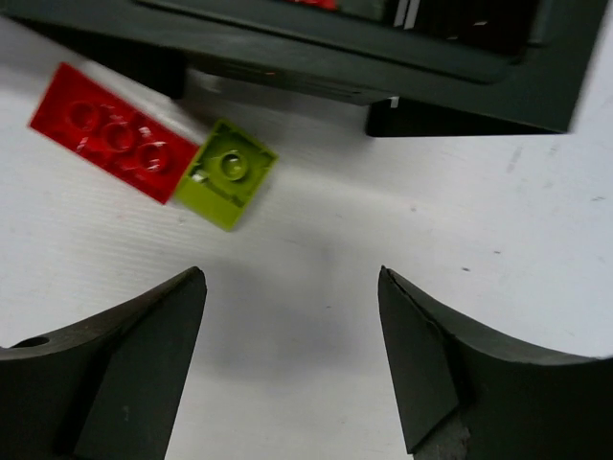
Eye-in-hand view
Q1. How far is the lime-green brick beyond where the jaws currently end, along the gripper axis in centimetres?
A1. 4.9cm in the pointing direction.

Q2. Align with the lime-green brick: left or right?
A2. For the lime-green brick, it's left.

